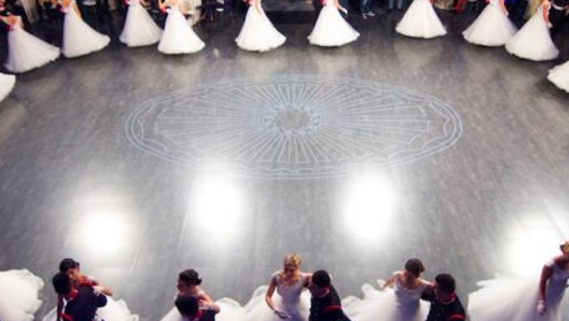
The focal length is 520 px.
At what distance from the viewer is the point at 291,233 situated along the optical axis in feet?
19.2

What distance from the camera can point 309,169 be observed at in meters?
6.93

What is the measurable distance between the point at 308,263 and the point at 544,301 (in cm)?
219

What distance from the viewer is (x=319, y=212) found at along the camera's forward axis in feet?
20.3

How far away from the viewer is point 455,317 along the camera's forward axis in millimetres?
3564

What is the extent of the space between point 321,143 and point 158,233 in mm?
2738

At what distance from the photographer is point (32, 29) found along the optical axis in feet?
39.2

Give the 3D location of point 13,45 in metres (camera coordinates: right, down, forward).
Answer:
(-5.05, -2.14, 9.63)

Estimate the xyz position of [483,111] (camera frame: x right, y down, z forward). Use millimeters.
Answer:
(3070, -756, 8232)

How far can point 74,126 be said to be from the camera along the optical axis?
26.2 ft

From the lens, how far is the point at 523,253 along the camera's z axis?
558 centimetres

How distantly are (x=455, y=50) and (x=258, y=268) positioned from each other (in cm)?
707

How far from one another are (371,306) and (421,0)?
8325 mm

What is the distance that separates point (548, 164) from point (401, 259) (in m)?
2.82

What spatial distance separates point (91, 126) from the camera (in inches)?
314

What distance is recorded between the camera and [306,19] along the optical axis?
12.4 m

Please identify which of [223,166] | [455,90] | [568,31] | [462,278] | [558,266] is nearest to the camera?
[558,266]

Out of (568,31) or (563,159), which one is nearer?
(563,159)

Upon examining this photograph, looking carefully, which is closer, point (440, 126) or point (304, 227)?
point (304, 227)

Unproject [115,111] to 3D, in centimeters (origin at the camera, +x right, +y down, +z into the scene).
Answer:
(-274, -79, 839)

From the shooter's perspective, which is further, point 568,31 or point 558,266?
point 568,31

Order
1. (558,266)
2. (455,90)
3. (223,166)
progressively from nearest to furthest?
(558,266), (223,166), (455,90)

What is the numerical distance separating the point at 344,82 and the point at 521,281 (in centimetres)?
540
